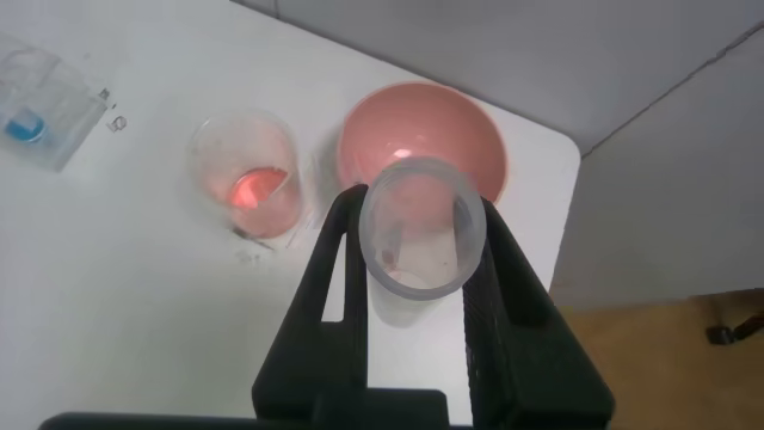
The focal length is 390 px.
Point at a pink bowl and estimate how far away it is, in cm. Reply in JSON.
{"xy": [414, 120], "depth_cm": 38.0}
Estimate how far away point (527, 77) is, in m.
0.39
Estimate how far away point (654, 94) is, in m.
0.36
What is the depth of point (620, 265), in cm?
70.7
